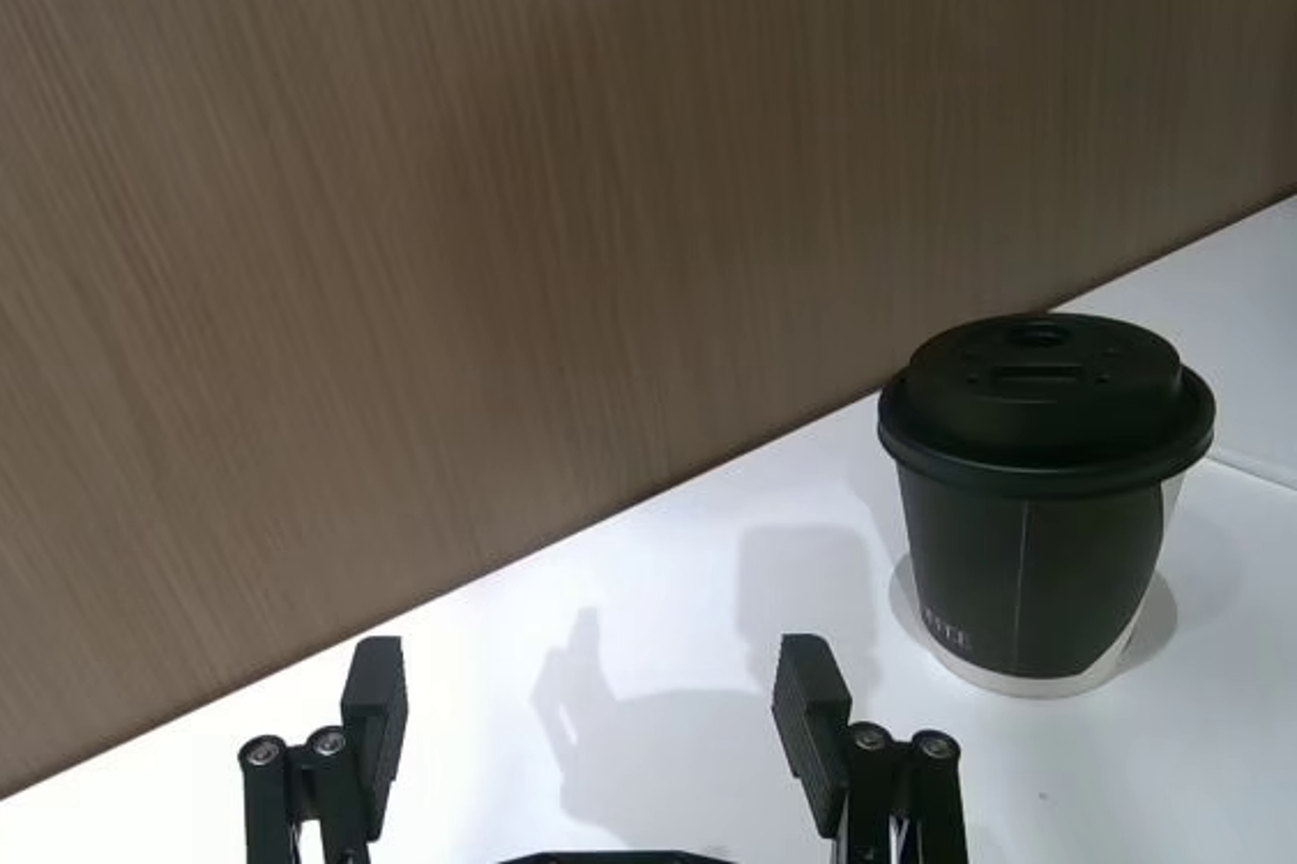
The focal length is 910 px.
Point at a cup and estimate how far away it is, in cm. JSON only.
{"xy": [1044, 514], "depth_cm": 24.4}
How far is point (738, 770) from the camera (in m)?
0.283
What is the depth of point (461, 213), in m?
0.352
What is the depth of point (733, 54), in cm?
37.7
